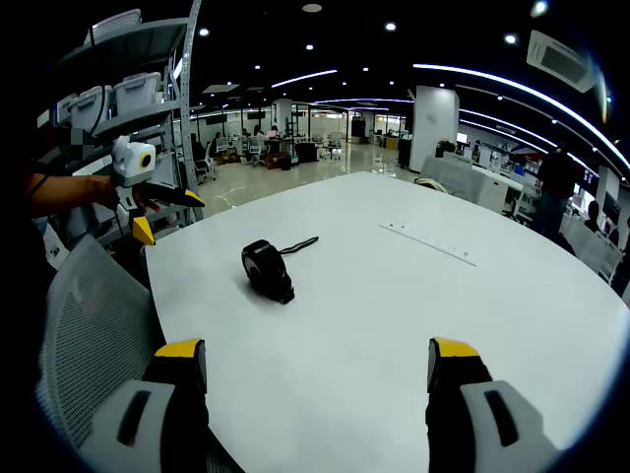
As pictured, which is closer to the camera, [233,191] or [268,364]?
[268,364]

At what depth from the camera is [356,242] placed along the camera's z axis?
19.40 inches

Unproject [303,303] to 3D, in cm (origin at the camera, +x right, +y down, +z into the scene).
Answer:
(-2.5, 9.8, 33.5)

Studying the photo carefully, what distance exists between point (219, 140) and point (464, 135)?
7281mm

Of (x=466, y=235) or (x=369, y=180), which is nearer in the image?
(x=466, y=235)

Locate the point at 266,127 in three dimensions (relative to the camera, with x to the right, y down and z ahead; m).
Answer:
(-1.624, -3.586, 5.589)

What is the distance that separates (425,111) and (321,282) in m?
5.80

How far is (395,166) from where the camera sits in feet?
16.79

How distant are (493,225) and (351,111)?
239.93 inches

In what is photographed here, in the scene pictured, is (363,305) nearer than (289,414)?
No

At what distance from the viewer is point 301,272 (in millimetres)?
402

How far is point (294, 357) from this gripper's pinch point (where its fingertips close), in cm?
15.6

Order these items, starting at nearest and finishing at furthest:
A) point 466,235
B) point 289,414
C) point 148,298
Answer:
point 289,414 → point 148,298 → point 466,235

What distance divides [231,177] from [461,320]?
4675 millimetres

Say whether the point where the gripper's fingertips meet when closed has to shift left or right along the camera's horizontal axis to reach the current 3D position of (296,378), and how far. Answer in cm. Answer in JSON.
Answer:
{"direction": "left", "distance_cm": 3.2}

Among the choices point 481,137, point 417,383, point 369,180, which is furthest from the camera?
point 481,137

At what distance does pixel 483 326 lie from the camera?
259mm

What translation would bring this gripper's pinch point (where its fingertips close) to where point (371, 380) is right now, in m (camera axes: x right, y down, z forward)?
(0.062, 0.110, 0.090)

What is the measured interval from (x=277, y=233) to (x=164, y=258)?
31.4cm

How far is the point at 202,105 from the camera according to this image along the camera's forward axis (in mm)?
4538

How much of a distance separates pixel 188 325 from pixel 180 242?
12.36 inches

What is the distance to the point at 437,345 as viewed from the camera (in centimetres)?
9.0

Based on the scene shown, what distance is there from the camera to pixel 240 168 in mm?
4873

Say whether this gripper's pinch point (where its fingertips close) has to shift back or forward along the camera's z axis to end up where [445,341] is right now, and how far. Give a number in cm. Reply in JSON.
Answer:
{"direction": "back", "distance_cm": 3.5}

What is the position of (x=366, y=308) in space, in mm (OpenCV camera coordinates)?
(78, 106, 322)

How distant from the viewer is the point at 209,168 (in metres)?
3.74

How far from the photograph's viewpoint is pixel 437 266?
41.0cm
